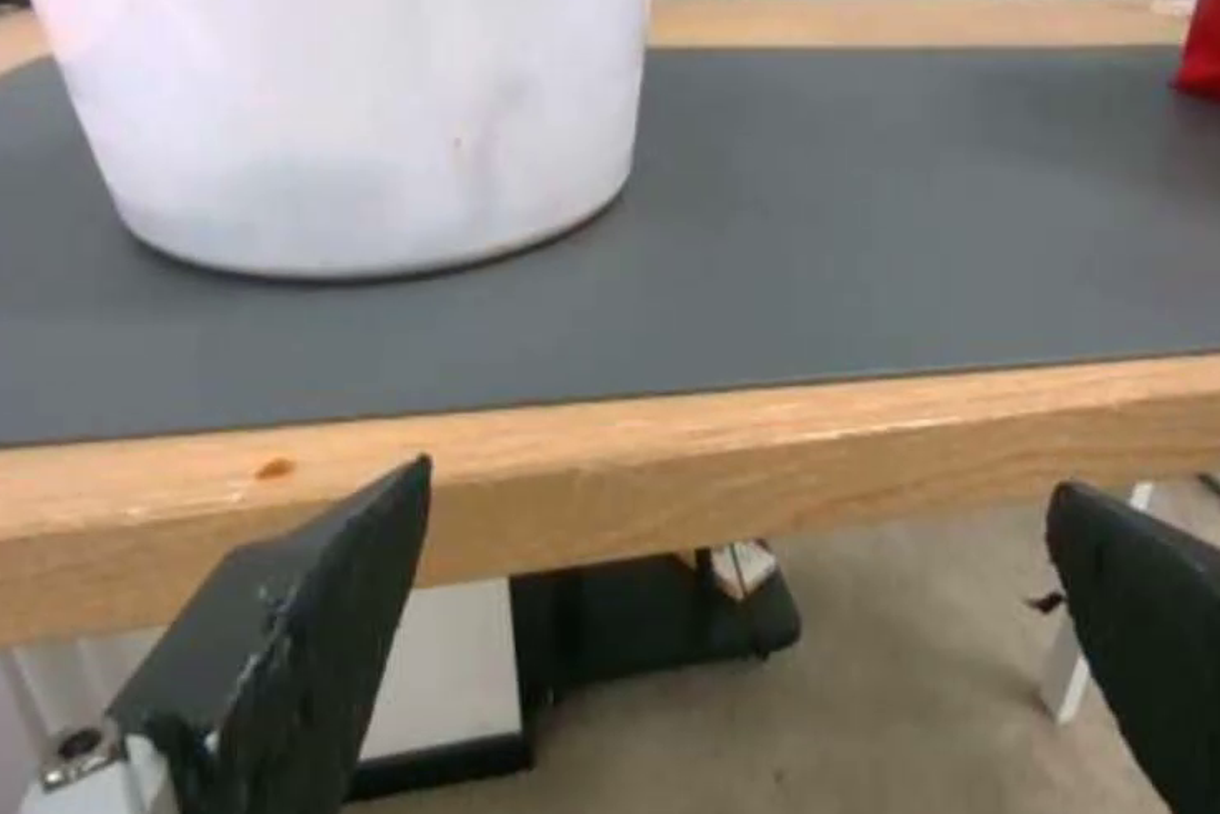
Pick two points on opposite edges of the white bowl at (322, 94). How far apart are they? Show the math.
Actual span ≈ 18.2 cm
Endpoints: (68, 94), (639, 94)
Apparent span = 639 - 68 = 571 px
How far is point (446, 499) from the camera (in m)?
0.199
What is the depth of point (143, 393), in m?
0.213
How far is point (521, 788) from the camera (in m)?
1.111
